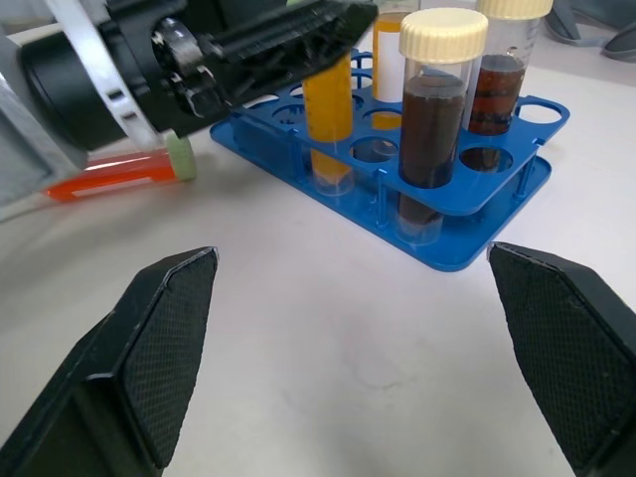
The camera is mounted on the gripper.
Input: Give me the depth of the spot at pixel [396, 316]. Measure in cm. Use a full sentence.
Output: The spot at pixel [396, 316] is at a depth of 19.3 cm.
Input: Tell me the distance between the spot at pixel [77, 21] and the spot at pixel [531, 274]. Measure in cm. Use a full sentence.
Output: Taking depth into account, the spot at pixel [77, 21] and the spot at pixel [531, 274] are 16.0 cm apart.
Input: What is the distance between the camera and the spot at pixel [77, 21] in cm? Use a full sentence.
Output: From the lens, the spot at pixel [77, 21] is about 13.3 cm away.
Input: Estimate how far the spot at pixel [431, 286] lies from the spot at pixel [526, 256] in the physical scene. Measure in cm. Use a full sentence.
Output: The actual distance between the spot at pixel [526, 256] and the spot at pixel [431, 286] is close to 12.3 cm.
